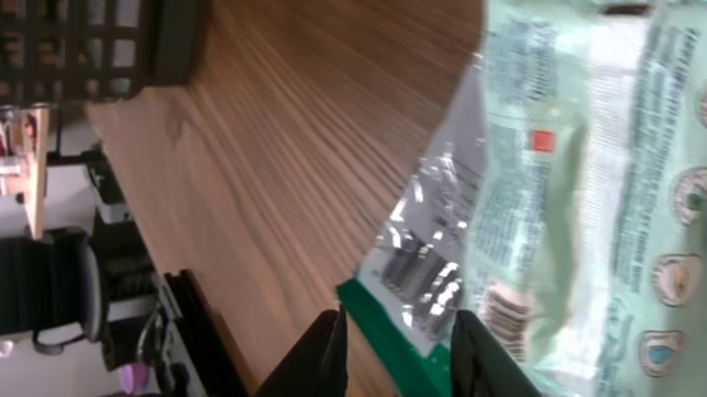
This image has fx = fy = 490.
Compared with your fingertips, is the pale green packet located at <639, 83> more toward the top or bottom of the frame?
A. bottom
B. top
B
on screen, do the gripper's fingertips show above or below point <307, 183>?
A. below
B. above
A
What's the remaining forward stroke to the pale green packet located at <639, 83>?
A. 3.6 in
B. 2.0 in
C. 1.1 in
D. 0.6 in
C
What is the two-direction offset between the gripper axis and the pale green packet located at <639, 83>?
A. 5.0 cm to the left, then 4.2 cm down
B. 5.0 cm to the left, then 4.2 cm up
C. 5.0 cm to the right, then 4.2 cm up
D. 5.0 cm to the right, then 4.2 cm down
C
